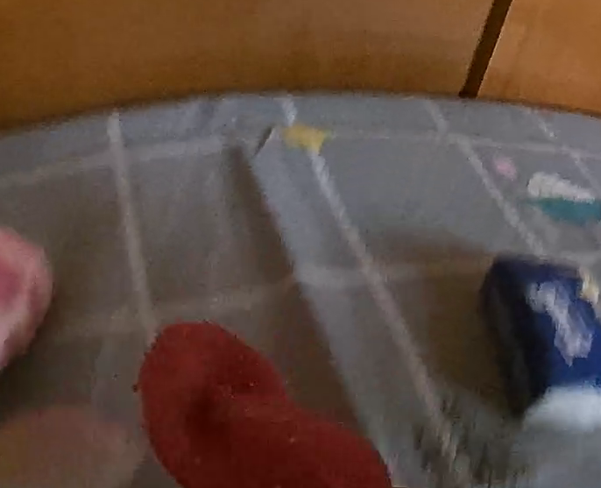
Question: Which has the larger depth value, the red fuzzy sock near (268, 469) or point (171, 226)? Return JSON.
Answer: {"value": "point (171, 226)"}

Question: Is the tissue pack near (557, 333) nearer the camera than point (249, 474), or is it the reverse? Return JSON.
Answer: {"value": "point (249, 474)"}

Question: So how far away from us is point (331, 81) in this picture, in metres? Return JSON.
Answer: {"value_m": 0.383}

Question: Point (440, 402) and point (403, 32): which one is nearer to the camera? Return JSON.
Answer: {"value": "point (440, 402)"}

Question: Is the camera closer to point (441, 362) than to point (512, 133)? Return JSON.
Answer: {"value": true}

Question: Not the pixel distance, the real one: how far is the red fuzzy sock near (268, 469) from the tissue pack near (557, 333), in metres? Return JSON.
Answer: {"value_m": 0.149}

